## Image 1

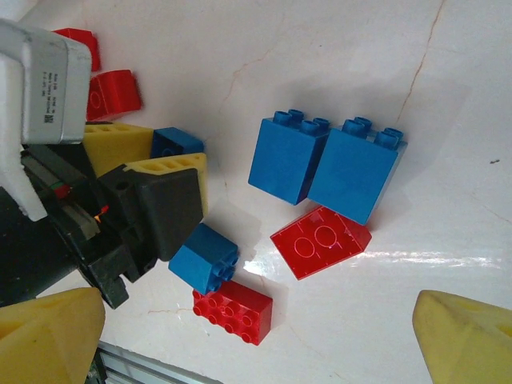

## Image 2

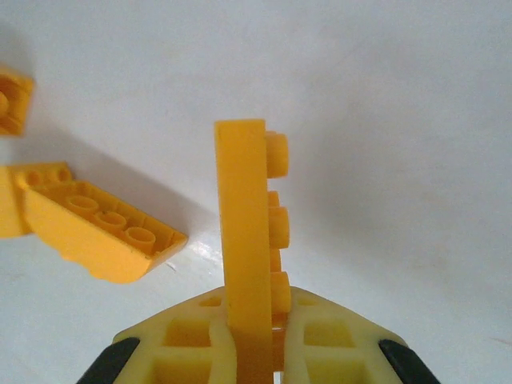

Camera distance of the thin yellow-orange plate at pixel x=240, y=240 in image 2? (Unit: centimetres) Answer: 6.4
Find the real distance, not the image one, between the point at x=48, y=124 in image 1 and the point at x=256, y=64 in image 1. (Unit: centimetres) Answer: 11.8
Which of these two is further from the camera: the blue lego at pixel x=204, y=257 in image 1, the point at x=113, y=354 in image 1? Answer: point at x=113, y=354 in image 1
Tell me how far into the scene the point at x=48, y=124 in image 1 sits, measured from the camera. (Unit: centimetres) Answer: 13.0
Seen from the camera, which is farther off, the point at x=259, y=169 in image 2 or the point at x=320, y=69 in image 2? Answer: point at x=320, y=69 in image 2
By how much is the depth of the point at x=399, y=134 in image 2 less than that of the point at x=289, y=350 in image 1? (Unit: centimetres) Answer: 12.1
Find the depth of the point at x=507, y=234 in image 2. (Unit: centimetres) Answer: 11.6
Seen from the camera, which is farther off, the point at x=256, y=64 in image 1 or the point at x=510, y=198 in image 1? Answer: point at x=256, y=64 in image 1
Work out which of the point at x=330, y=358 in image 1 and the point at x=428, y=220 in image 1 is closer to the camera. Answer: point at x=428, y=220 in image 1
